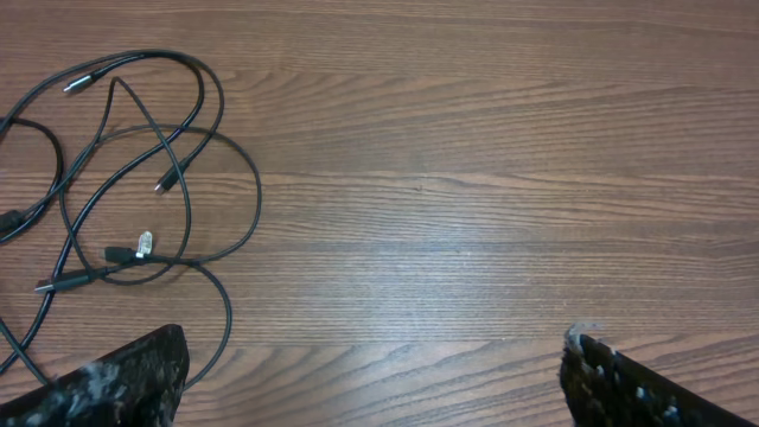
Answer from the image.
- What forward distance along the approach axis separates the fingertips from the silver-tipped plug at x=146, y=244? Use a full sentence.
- Along the gripper's pointing direction, the silver-tipped plug at x=146, y=244 lies ahead of the fingertips by 211 mm.
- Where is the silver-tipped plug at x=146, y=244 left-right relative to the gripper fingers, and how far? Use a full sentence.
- Seen from the wrist camera, the silver-tipped plug at x=146, y=244 is offset from the fingertips by 200 mm to the left.
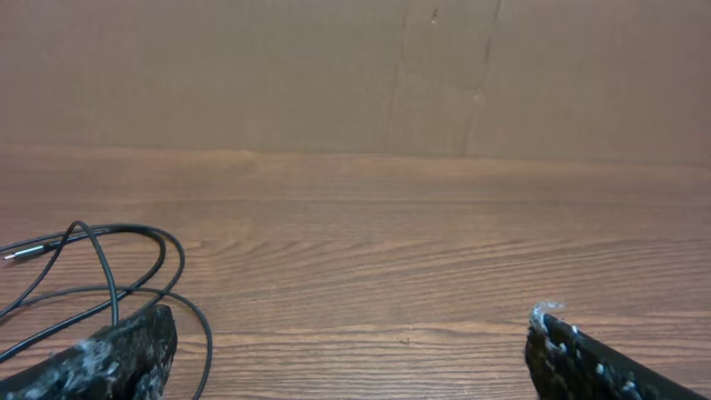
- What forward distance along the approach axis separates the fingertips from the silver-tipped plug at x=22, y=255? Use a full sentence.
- Along the gripper's pointing direction, the silver-tipped plug at x=22, y=255 lies ahead of the fingertips by 203 mm.
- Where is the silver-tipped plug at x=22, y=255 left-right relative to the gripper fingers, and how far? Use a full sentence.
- Seen from the wrist camera, the silver-tipped plug at x=22, y=255 is offset from the fingertips by 308 mm to the left.
